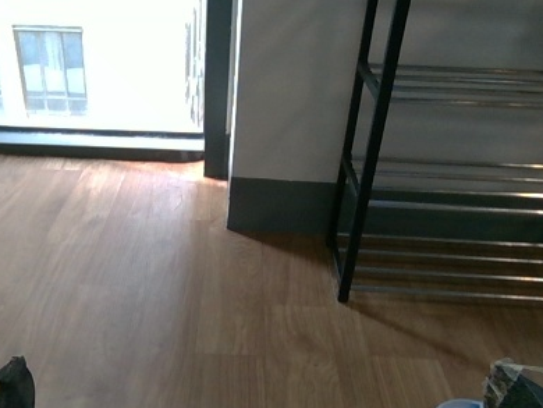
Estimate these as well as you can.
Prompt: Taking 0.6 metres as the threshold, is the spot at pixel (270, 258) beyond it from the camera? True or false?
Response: True.

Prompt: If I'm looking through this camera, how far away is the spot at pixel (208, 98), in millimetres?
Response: Maybe 1344 millimetres.

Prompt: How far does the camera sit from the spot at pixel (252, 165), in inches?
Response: Somewhere near 44.8 inches.

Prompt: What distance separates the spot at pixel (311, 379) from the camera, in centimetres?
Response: That's 78.3 centimetres.

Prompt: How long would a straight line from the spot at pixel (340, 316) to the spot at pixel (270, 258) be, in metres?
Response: Just about 0.202 metres.

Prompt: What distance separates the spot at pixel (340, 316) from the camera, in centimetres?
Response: Roughly 91.0 centimetres.

